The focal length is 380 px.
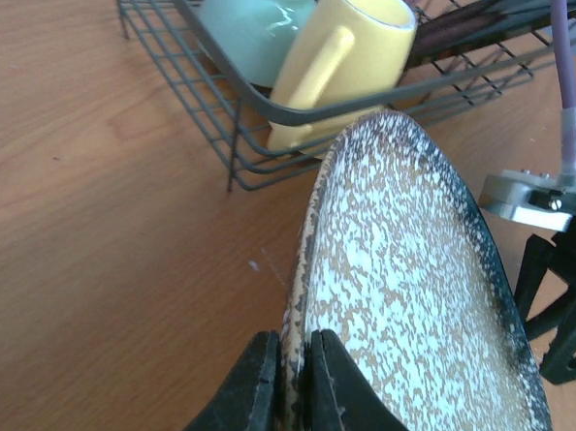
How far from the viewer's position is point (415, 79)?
417 millimetres

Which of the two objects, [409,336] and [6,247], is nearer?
[409,336]

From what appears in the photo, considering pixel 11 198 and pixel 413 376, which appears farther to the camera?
pixel 11 198

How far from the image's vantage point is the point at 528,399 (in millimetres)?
228

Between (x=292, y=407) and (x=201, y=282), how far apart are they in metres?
0.167

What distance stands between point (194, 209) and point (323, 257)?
161 millimetres

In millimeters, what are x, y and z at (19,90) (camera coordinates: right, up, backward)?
(-185, 86, -259)

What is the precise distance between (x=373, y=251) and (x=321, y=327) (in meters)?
0.044

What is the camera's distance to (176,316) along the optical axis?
217 millimetres

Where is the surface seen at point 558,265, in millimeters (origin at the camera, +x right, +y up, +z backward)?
(188, -35, -262)

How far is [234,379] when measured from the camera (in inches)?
2.65

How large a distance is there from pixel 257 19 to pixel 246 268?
7.54 inches

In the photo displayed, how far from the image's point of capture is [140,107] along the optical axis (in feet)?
0.930

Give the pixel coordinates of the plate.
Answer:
[417, 274]

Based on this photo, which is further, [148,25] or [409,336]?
[148,25]

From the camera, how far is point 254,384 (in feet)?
0.215

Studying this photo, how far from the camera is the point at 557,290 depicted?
0.320m

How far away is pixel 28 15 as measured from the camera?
0.968 feet
